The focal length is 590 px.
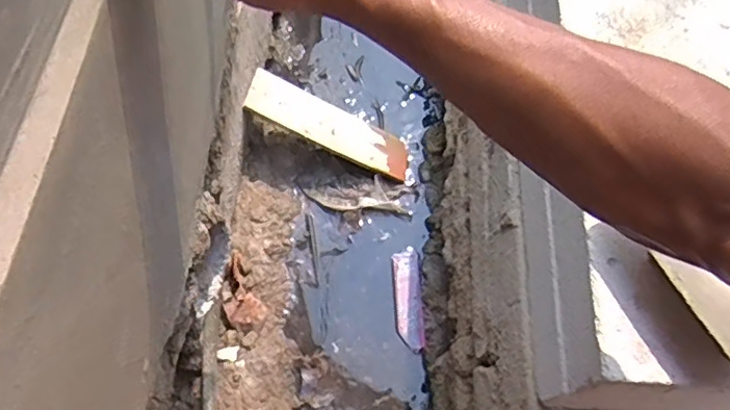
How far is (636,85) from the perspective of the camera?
0.276 meters

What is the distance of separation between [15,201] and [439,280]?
2.355ft

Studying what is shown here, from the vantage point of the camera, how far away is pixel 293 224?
96.8cm

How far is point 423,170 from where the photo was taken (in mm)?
1020

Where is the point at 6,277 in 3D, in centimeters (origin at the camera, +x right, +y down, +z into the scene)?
(-16.0, 3.2, 26.4)

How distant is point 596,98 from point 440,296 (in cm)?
66.5

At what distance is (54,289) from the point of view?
12.00 inches

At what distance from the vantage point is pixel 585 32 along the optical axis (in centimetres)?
54.7

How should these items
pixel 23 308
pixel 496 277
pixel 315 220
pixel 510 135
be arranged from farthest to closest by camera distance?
pixel 315 220 → pixel 496 277 → pixel 510 135 → pixel 23 308

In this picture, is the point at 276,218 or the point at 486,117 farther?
the point at 276,218

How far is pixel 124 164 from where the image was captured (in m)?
0.387

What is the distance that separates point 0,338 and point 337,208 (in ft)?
2.406

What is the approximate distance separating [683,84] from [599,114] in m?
0.041

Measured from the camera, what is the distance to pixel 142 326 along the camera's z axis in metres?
0.449

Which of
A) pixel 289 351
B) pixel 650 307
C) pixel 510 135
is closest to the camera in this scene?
pixel 510 135

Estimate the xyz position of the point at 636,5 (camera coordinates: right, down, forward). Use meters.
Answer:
(0.252, -0.184, 0.545)

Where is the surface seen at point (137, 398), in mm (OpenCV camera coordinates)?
(-171, 146, 445)

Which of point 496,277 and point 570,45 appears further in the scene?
point 496,277

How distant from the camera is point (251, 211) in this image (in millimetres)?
949

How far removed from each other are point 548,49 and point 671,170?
8.1 centimetres

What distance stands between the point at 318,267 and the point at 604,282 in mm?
574

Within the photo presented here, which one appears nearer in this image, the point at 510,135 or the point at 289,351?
the point at 510,135

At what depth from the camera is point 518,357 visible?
570 mm
